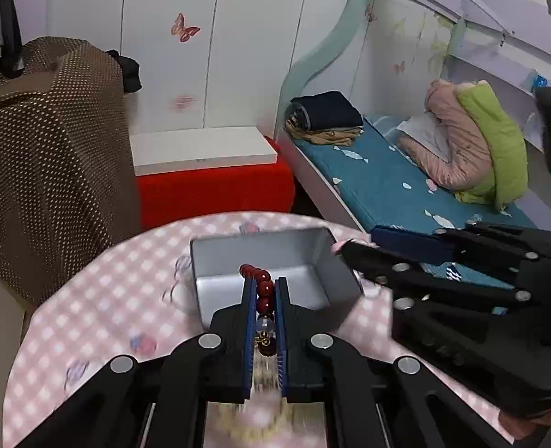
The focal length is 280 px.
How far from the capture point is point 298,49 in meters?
1.18

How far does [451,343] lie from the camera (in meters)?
0.08

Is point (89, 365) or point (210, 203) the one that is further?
point (210, 203)

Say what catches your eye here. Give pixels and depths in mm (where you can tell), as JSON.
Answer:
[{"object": "dark red bead bracelet", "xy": [263, 287]}, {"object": "yellow-green bead bracelet", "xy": [255, 426]}, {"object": "open grey box", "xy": [218, 255], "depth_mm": 283}]

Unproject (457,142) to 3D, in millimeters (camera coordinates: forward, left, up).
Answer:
(1062, -837, 360)

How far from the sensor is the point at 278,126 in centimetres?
141.0

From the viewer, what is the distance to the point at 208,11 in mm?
928

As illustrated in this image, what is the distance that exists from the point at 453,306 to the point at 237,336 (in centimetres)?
8.8

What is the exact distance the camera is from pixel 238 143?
1.21 m

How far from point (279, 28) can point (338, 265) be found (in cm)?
122.9

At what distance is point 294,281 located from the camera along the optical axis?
1.047 feet

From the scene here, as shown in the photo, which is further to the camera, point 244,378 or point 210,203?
point 210,203

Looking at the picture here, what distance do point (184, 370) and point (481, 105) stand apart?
57.31 inches

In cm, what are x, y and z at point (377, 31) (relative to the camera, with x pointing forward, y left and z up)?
(120.9, -56.8, 103.9)

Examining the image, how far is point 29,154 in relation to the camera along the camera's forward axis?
1.294 ft

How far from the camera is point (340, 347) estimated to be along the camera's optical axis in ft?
0.24

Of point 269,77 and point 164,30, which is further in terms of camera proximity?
point 269,77

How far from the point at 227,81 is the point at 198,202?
1.893 ft
